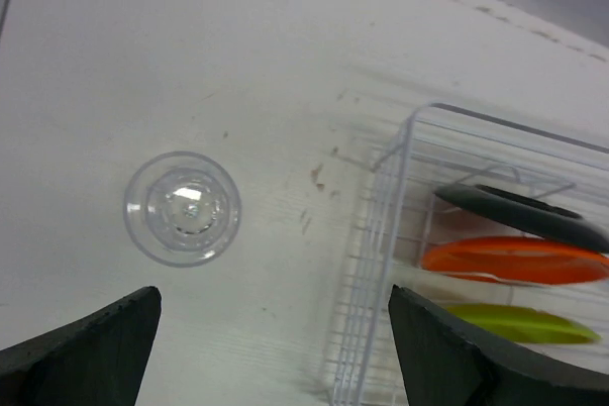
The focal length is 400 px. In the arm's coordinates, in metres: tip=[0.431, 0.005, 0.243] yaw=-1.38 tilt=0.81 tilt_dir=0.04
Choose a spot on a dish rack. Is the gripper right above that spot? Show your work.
Dish rack: pixel (445, 143)
Going straight down, the gripper lands at: (243, 260)
Error right in the image ≈ 0.208 m
Error up in the image ≈ 0.119 m
Image right, in the arm's axes = (cos(yaw), sin(yaw)) = (cos(-1.38), sin(-1.38)) = (0.190, -0.982)
Image up, in the arm's axes = (-sin(yaw), cos(yaw)) = (0.982, 0.190)
Move = error right × image right + error up × image up = 0.208 × (0.190, -0.982) + 0.119 × (0.982, 0.190) = (0.156, -0.182) m
Target = tip + move = (0.431, 0.005) + (0.156, -0.182) = (0.587, -0.177) m
Distance to move = √(0.156² + (-0.182)²) = 0.240 m
Lined up (within 0.02 m)? 0.240 ≥ 0.02, so no
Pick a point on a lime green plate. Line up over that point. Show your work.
Lime green plate: pixel (518, 323)
Going straight down, the gripper lands at: (243, 260)
Error right in the image ≈ 0.191 m
Error up in the image ≈ -0.037 m
Image right, in the arm's axes = (cos(yaw), sin(yaw)) = (cos(-1.38), sin(-1.38)) = (0.190, -0.982)
Image up, in the arm's axes = (-sin(yaw), cos(yaw)) = (0.982, 0.190)
Move = error right × image right + error up × image up = 0.191 × (0.190, -0.982) + (-0.037) × (0.982, 0.190) = (0.000, -0.195) m
Target = tip + move = (0.431, 0.005) + (0.000, -0.195) = (0.431, -0.190) m
Distance to move = √(0.000² + (-0.195)²) = 0.195 m
Lined up to begin with (within 0.02 m)? 0.195 ≥ 0.02, so no
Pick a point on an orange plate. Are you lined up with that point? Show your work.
Orange plate: pixel (529, 260)
Going straight down, the gripper lands at: (243, 260)
Error right in the image ≈ 0.224 m
Error up in the image ≈ 0.007 m
Image right, in the arm's axes = (cos(yaw), sin(yaw)) = (cos(-1.38), sin(-1.38)) = (0.190, -0.982)
Image up, in the arm's axes = (-sin(yaw), cos(yaw)) = (0.982, 0.190)
Move = error right × image right + error up × image up = 0.224 × (0.190, -0.982) + 0.007 × (0.982, 0.190) = (0.049, -0.219) m
Target = tip + move = (0.431, 0.005) + (0.049, -0.219) = (0.480, -0.214) m
Distance to move = √(0.049² + (-0.219)²) = 0.224 m
Lined up (within 0.02 m)? 0.224 ≥ 0.02, so no
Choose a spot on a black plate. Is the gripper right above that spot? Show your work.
Black plate: pixel (526, 214)
Going straight down, the gripper lands at: (243, 260)
Error right in the image ≈ 0.202 m
Error up in the image ≈ 0.042 m
Image right, in the arm's axes = (cos(yaw), sin(yaw)) = (cos(-1.38), sin(-1.38)) = (0.190, -0.982)
Image up, in the arm's axes = (-sin(yaw), cos(yaw)) = (0.982, 0.190)
Move = error right × image right + error up × image up = 0.202 × (0.190, -0.982) + 0.042 × (0.982, 0.190) = (0.080, -0.190) m
Target = tip + move = (0.431, 0.005) + (0.080, -0.190) = (0.511, -0.185) m
Distance to move = √(0.080² + (-0.190)²) = 0.206 m
Lined up (within 0.02 m)? 0.206 ≥ 0.02, so no
